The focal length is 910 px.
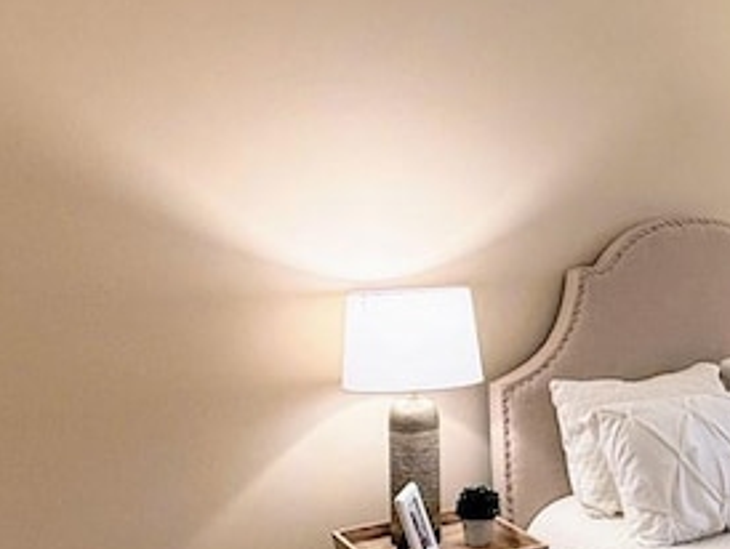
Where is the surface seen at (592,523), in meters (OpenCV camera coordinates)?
(0.65, 0.71, 2.50)

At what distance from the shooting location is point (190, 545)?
2510 mm

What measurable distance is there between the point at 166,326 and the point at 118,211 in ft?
1.02

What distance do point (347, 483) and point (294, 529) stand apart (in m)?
0.20

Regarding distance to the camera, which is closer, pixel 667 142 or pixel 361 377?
pixel 361 377

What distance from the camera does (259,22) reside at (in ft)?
8.27

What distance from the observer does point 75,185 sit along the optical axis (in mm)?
2383

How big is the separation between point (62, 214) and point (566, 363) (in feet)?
4.86

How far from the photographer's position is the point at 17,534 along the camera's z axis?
2357 mm

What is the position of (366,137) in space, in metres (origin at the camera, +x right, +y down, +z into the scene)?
(0.02, -0.38, 2.65)

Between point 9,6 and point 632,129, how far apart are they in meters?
1.85

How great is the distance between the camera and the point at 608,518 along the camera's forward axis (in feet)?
8.24

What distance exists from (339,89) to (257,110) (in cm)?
24

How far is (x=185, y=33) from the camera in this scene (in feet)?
8.05

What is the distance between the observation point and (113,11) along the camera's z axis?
2.39 meters

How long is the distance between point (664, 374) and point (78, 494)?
1.81 meters

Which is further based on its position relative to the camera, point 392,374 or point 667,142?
point 667,142

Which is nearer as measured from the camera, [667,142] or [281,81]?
[281,81]

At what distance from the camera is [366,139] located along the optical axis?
2.65 meters

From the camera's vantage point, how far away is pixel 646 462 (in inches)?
93.0

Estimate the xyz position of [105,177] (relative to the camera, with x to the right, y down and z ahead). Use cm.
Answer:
(-62, -23, 241)
